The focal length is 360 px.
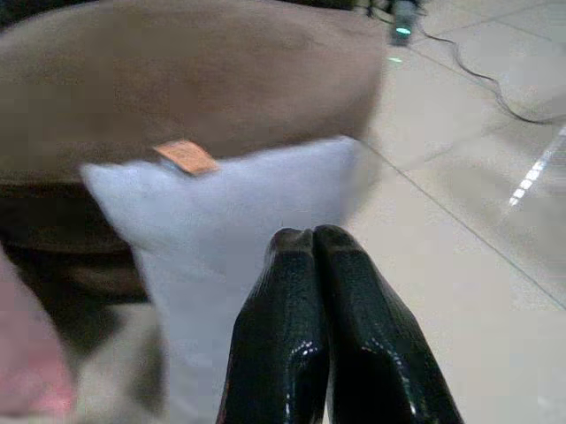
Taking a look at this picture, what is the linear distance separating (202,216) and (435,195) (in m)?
0.69

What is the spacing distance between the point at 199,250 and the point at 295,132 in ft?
0.68

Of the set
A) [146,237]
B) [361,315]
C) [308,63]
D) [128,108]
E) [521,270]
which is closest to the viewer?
[361,315]

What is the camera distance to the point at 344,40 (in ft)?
1.82

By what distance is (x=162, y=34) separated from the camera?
0.50 meters

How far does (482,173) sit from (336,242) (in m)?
0.98

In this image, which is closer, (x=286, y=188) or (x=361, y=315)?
(x=361, y=315)

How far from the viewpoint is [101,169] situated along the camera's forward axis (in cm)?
34.8

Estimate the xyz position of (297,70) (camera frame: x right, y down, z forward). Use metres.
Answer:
(0.021, -0.187, 0.484)

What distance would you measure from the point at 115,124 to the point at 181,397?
35.0 cm

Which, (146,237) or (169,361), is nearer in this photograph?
(146,237)

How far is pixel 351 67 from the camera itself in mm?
528

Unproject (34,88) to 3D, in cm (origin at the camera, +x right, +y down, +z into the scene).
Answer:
(-28.4, -13.8, 41.2)

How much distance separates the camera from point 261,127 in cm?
43.9

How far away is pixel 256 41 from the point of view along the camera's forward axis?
19.77 inches

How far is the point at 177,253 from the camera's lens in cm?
35.0

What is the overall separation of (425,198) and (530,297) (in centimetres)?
29.2

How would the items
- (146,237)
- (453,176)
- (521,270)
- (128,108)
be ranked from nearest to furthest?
(146,237) < (128,108) < (521,270) < (453,176)

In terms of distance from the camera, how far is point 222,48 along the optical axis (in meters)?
0.48

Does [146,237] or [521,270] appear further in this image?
[521,270]

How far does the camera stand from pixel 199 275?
1.182ft

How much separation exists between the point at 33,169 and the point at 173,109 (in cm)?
16.0

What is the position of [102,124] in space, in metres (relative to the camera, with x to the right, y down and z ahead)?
(-0.198, -0.092, 0.395)
